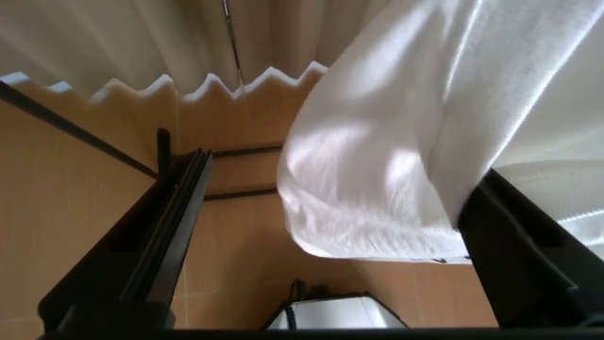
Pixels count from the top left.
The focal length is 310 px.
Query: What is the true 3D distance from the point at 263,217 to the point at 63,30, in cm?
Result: Roughly 81.0 cm
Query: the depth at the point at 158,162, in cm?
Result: Roughly 112.3 cm
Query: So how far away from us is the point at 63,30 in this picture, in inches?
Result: Roughly 31.9 in
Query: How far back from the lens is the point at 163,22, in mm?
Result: Roughly 840 mm
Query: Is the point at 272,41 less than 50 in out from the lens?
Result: Yep
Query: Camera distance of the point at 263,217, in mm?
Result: Roughly 1140 mm
